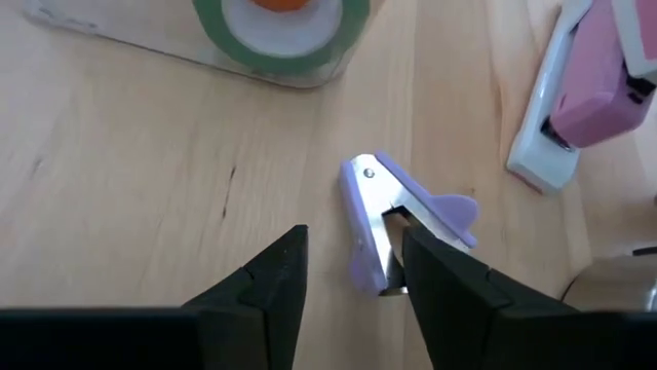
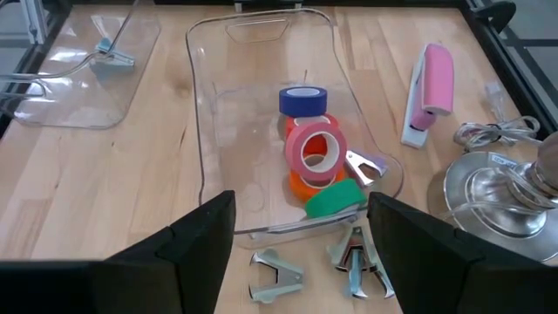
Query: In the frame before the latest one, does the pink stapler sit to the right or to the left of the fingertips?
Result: right
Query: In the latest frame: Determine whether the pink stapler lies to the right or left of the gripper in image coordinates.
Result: right
